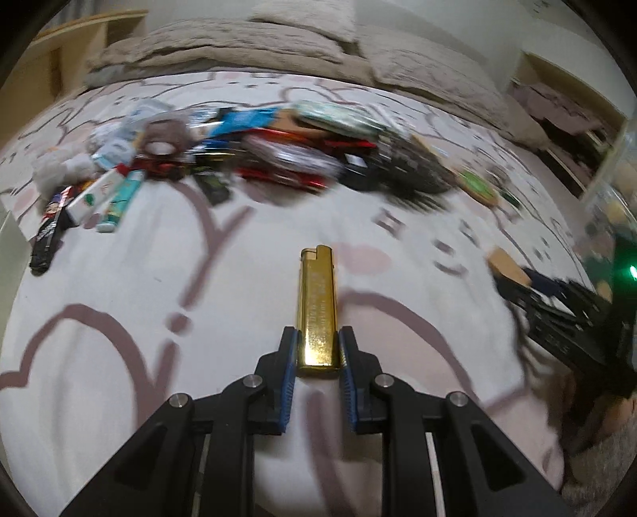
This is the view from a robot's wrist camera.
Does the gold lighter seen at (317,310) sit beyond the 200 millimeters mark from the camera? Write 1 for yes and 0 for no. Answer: 0
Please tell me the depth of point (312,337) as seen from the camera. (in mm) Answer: 118 millimeters
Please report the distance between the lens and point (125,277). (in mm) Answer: 122 millimeters
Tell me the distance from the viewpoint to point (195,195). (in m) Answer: 0.178 meters
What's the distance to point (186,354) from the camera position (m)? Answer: 0.107 meters
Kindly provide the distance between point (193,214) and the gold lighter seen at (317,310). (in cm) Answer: 11.9 centimeters
